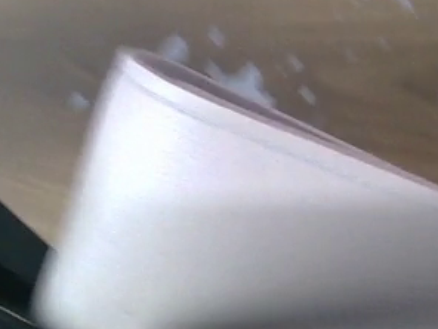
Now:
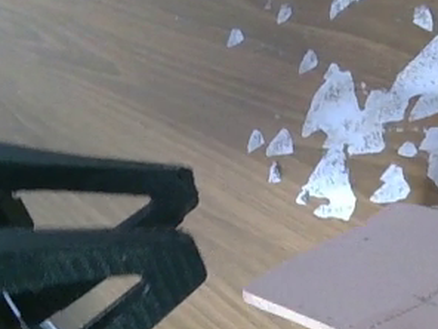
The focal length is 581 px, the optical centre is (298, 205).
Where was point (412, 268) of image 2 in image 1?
hidden
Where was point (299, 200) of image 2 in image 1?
hidden
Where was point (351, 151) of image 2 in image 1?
hidden
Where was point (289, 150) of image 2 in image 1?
hidden
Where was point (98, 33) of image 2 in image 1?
out of view
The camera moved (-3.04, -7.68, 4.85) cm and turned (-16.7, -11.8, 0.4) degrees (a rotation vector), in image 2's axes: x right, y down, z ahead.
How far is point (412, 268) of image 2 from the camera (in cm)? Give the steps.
In image 1: hidden, so can't triangulate
Depth ≈ 15.8 cm
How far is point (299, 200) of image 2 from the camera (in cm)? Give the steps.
In image 1: hidden, so can't triangulate
Depth ≈ 25.5 cm
